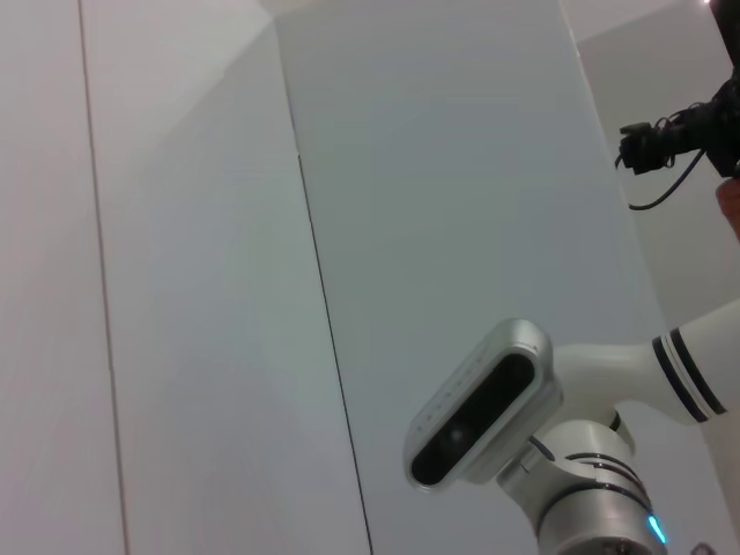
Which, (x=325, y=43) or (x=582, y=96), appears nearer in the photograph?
(x=582, y=96)

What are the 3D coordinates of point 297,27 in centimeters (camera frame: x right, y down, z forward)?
(-9.5, -37.2, 103.9)

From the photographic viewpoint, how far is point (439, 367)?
2.768 ft

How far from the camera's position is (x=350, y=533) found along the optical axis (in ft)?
2.635

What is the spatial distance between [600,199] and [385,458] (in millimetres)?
394

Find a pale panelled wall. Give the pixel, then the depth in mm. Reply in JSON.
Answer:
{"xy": [174, 288], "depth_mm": 651}

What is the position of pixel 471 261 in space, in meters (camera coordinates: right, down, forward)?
(0.132, -0.023, 0.854)

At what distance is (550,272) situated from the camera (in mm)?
811

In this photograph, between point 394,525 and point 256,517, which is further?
point 394,525

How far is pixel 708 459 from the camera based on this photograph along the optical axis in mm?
718

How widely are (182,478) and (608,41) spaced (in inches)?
52.63

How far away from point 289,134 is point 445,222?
10.52 inches

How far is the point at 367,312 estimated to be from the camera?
0.900 meters

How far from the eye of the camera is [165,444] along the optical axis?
1.905ft

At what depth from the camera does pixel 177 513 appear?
0.569m

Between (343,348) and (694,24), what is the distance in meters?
1.074

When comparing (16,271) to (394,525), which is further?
(394,525)

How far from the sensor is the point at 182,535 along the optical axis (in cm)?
56.8
